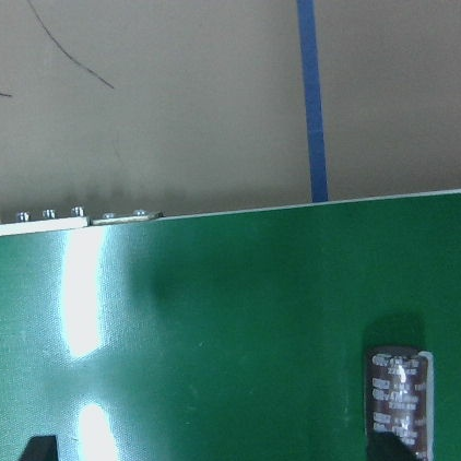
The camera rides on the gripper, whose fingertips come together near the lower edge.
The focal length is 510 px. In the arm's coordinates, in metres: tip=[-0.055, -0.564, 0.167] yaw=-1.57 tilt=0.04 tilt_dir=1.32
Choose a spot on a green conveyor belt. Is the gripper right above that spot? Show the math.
Green conveyor belt: at (186, 350)
Spot straight below the gripper: (201, 357)
Gap right in the image: about -0.008 m
Gap up in the image: about 0.004 m
Image right, in the arm's axes = (cos(yaw), sin(yaw)) = (cos(-1.57), sin(-1.57)) = (0.001, -1.000)
Image up, in the arm's axes = (-sin(yaw), cos(yaw)) = (1.000, 0.001)
Move = gap right * image right + gap up * image up = -0.008 * (0.001, -1.000) + 0.004 * (1.000, 0.001) = (0.004, 0.008) m
Target = tip + move = (-0.055, -0.564) + (0.004, 0.008) = (-0.051, -0.556) m
Distance to move = sqrt(0.004^2 + 0.008^2) = 0.009 m
Lined up (within 0.02 m)? 0.009 < 0.02, so yes
